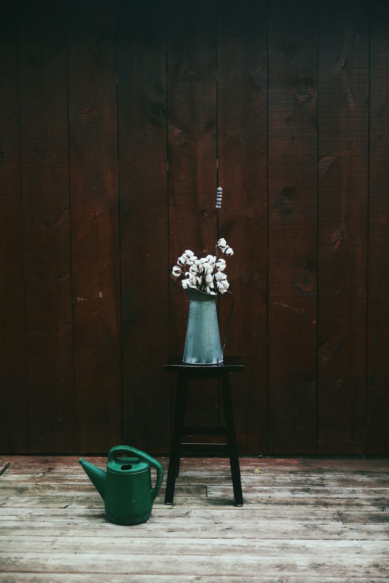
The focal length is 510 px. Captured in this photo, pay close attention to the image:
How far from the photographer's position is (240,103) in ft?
7.69

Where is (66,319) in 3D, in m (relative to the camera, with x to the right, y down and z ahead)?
(-0.61, 0.14, 2.45)

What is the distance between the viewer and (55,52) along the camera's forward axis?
2357 millimetres

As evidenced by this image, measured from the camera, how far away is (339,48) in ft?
7.61

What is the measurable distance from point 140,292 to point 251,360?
0.62 meters

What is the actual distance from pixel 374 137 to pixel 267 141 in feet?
1.62

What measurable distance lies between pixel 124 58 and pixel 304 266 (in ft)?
4.16

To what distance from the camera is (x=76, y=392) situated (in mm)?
2459

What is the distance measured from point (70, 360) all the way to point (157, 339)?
0.43 meters

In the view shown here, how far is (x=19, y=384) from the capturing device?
2.47 metres

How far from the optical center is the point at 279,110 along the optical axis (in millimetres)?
2346

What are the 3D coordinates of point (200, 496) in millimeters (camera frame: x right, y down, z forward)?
(26, 833, 2068)

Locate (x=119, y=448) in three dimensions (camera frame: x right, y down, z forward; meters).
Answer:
(-0.28, 0.59, 1.91)

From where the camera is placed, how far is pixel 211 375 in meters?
2.04

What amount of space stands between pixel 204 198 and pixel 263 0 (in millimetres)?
925

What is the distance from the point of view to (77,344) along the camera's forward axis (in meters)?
2.45

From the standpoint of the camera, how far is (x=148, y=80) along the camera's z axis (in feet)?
7.70

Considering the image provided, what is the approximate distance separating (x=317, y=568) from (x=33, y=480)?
1252 mm
